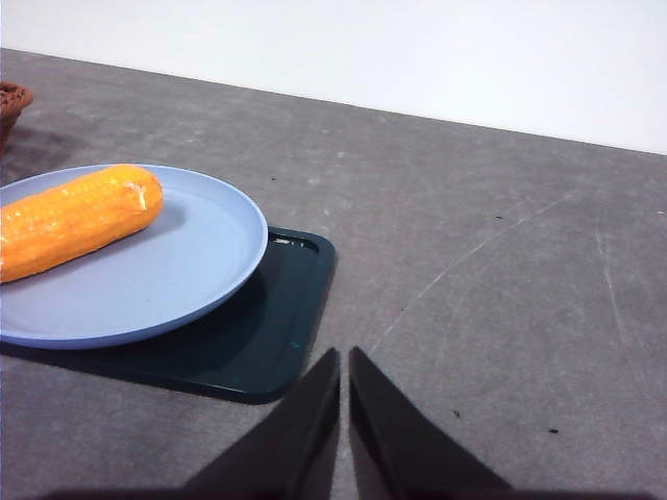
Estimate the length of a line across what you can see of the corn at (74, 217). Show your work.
Actual span ≈ 4.7 cm
Edge pixels: (61, 185), (89, 253)
Span in the image = sqrt((89 - 61)^2 + (253 - 185)^2) = 74 px
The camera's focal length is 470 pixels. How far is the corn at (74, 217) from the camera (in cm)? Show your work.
Depth = focal length * actual span / span in the image = 470 * 4.7 / 74 = 29.9 cm
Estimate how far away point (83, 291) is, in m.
0.294
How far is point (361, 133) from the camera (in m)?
0.619
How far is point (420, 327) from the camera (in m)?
0.314
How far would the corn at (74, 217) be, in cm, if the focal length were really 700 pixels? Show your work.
Depth = focal length * actual span / span in the image = 700 * 4.7 / 74 = 44.5 cm
